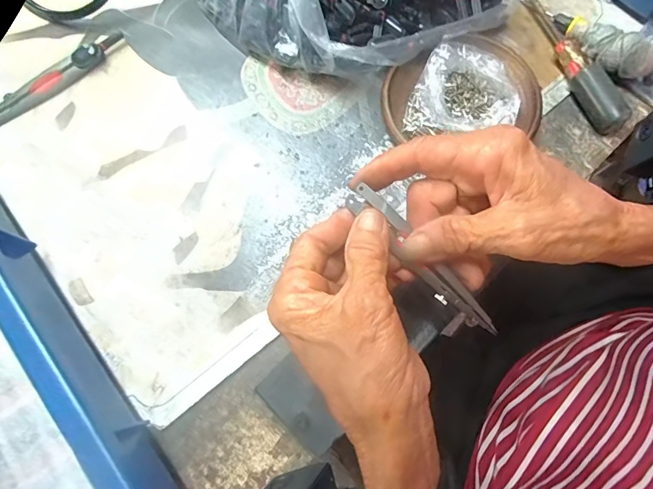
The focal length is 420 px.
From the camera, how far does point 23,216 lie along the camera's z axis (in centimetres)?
32.7

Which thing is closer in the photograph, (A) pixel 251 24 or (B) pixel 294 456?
(B) pixel 294 456

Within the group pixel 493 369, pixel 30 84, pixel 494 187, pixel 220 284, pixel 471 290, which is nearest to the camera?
pixel 494 187

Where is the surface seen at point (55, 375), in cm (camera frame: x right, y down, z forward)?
(-13.5, 6.6, 22.3)

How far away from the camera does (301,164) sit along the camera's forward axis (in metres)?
0.322

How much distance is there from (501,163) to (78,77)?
0.337 m

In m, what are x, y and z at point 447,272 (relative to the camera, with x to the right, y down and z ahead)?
(0.065, 0.015, 0.220)

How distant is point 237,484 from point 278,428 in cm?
4.0

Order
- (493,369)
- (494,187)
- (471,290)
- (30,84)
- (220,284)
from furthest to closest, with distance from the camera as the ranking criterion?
(493,369)
(30,84)
(220,284)
(471,290)
(494,187)

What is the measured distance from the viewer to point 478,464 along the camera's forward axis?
30.9 centimetres

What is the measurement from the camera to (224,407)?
0.280m

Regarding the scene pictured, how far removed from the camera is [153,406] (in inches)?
11.11

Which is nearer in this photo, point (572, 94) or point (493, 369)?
point (572, 94)

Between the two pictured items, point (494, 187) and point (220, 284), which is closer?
point (494, 187)

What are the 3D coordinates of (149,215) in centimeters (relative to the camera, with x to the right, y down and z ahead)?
(-12.8, -2.1, 31.8)

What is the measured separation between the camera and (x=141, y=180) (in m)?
0.325

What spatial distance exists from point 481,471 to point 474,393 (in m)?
0.089

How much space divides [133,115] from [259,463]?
0.274m

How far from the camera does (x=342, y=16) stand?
0.315 m

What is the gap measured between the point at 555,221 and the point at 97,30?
37.8cm

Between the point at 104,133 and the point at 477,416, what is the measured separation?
39.6cm

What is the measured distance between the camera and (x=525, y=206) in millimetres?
187

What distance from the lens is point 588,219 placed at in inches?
7.19
